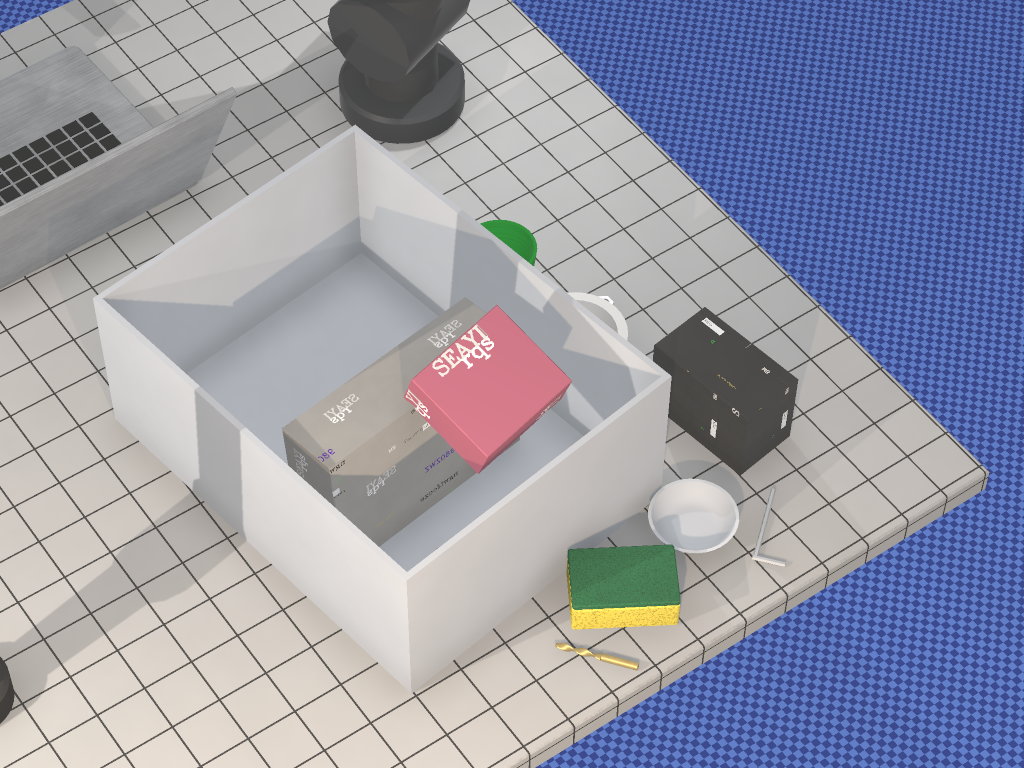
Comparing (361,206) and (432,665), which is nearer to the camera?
(432,665)

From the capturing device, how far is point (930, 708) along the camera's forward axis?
2.98m

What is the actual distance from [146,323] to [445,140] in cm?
42.6

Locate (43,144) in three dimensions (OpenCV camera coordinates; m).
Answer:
(-0.461, -0.236, 2.541)

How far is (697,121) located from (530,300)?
1.35m

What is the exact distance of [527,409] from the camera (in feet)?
7.04

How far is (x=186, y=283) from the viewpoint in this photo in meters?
2.29

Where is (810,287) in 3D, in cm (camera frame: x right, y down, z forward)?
(39.0, -12.6, 337.8)

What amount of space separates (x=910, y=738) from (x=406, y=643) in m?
1.02

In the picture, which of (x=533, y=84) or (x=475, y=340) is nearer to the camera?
(x=475, y=340)

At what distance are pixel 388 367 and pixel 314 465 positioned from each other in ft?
0.37

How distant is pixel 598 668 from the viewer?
7.178 ft

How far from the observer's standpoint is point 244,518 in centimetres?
223.8

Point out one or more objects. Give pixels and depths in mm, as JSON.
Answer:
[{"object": "hex key", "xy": [762, 532], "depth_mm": 2271}]

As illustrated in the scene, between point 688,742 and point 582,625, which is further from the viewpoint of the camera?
point 688,742

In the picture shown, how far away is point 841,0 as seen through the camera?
3714 millimetres

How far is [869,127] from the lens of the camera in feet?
11.67

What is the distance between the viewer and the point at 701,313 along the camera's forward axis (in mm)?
2321
